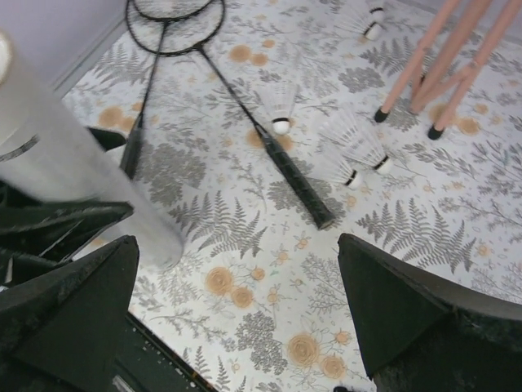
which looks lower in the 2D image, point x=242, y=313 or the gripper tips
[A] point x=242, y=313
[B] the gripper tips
A
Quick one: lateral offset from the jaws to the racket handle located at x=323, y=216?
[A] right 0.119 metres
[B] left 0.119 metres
A
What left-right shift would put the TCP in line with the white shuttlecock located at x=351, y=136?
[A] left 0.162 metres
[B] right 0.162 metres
B
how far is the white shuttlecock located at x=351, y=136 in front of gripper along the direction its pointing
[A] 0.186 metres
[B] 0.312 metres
B
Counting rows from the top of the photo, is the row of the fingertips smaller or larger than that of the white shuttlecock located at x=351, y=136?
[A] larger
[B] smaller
A
